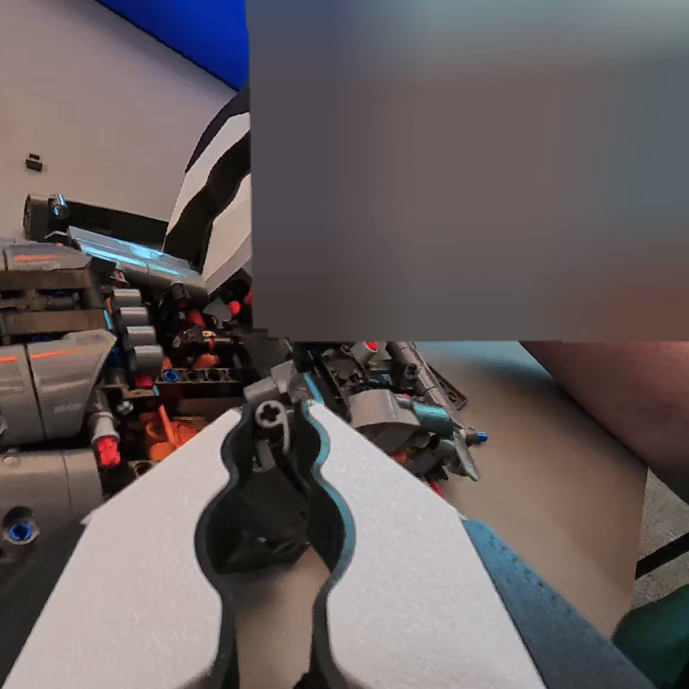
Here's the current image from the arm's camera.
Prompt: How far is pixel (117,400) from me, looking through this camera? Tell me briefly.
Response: About 15.7 cm.

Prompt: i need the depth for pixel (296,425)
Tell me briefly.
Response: Approximately 12.8 cm.

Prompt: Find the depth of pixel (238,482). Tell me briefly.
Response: I'd estimate 12.2 cm.

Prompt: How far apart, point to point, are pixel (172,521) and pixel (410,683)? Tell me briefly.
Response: About 4.5 cm apart.

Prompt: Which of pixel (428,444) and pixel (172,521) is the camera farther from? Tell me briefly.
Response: Pixel (428,444).

